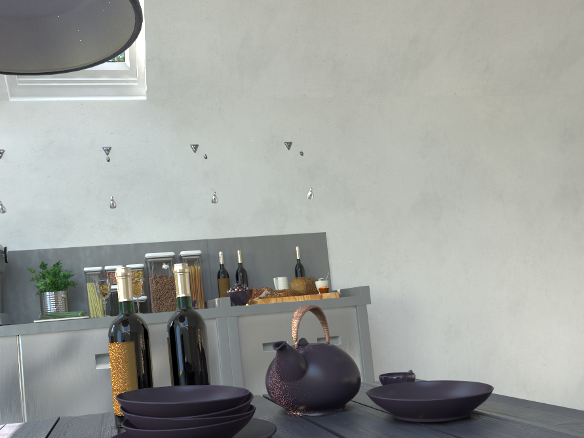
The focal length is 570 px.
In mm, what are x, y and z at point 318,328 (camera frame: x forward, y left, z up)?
(3022, -138, -578)

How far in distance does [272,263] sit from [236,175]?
59cm

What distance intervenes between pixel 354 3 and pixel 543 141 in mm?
1732

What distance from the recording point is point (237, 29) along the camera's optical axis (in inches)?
136

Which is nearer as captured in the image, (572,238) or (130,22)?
(130,22)

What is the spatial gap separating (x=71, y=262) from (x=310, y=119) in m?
1.76

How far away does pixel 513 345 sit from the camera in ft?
13.0

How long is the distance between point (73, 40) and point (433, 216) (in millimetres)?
3171

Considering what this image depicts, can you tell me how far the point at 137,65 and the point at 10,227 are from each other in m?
1.23

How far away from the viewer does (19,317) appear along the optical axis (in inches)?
121

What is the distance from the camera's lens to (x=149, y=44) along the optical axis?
3.34 metres

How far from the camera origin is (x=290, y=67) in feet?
12.1

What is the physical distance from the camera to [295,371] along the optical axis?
115 centimetres

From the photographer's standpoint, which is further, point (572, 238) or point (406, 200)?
point (572, 238)

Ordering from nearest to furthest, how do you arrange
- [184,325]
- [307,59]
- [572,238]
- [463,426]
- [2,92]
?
[463,426], [184,325], [2,92], [307,59], [572,238]

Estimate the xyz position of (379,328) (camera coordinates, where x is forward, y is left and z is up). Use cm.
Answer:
(371, -56, -70)

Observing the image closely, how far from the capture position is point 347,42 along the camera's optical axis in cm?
369

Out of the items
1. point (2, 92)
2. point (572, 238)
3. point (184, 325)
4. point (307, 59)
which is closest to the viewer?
point (184, 325)

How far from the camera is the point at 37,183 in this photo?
10.7 ft

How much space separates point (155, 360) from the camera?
275 cm

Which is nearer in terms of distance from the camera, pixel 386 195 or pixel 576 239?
pixel 386 195

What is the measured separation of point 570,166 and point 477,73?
3.19 feet

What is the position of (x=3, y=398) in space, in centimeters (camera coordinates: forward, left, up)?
(251, 136, -84)
